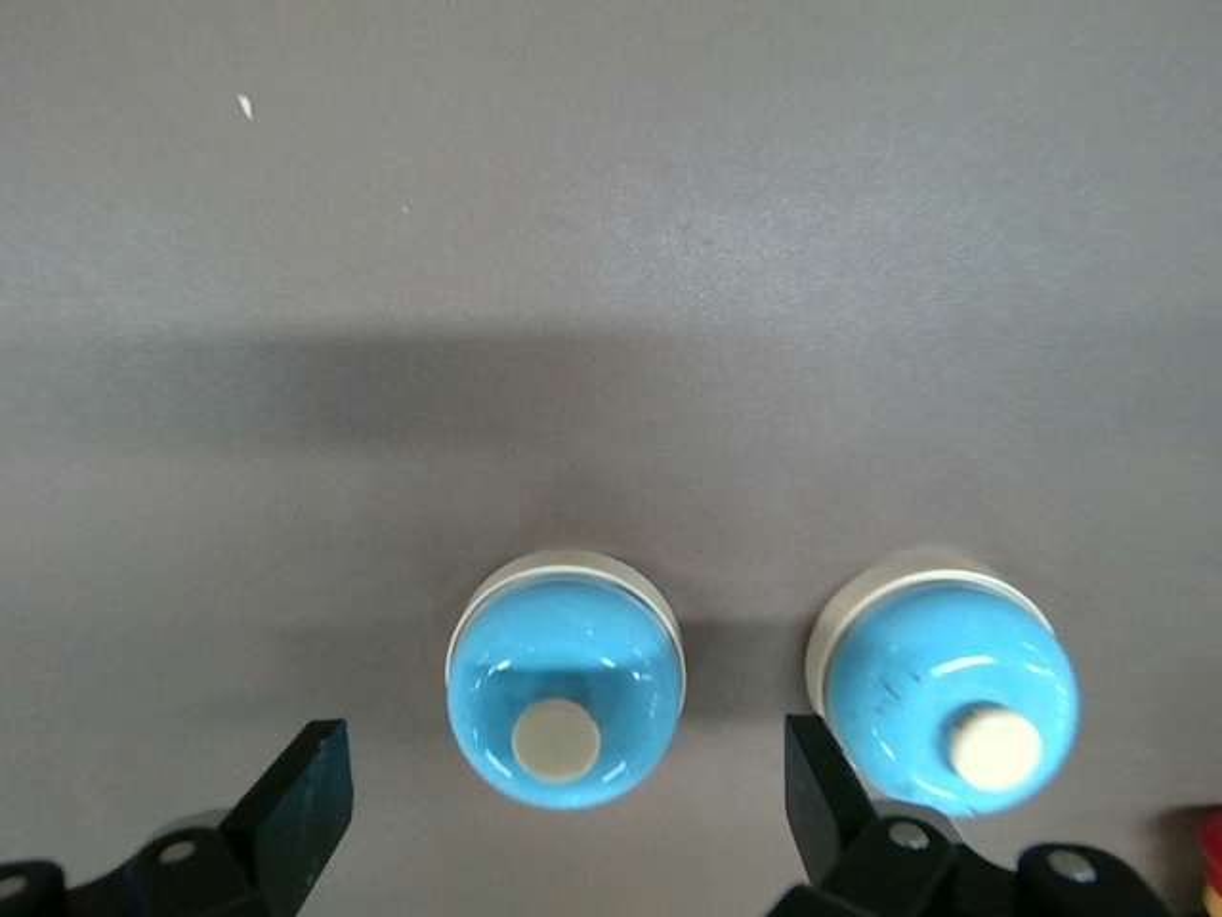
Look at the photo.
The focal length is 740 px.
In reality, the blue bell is 5.8 cm wide.
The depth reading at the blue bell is 16.9 cm.
